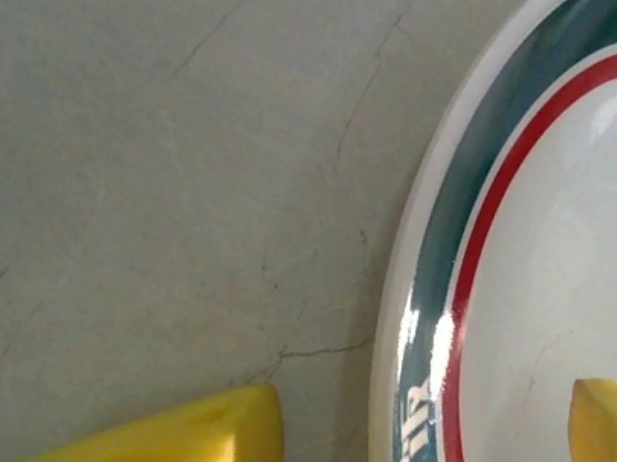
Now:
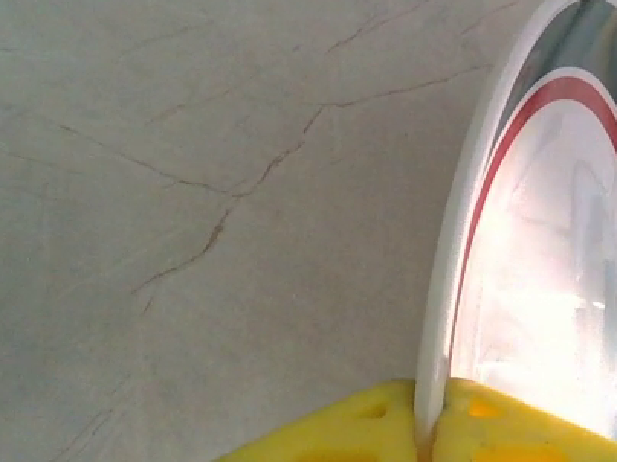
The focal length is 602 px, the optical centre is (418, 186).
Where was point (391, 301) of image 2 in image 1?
[8, 398]
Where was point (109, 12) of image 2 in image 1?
out of view
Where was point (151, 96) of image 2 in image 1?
out of view
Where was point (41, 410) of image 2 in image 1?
out of view
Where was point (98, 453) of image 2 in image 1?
out of view
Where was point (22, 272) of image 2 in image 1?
out of view
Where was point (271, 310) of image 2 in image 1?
out of view
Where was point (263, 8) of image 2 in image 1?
out of view
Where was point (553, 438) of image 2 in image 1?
on the gripper
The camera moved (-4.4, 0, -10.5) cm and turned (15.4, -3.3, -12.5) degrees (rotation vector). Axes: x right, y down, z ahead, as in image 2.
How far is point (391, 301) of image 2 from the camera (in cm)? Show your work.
Match in image 1: (8, 398)
Lens distortion: too large to triangulate
Estimated depth ≈ 17.1 cm
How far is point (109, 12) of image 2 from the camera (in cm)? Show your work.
Match in image 1: out of view, so can't triangulate
Estimated depth ≈ 13.8 cm
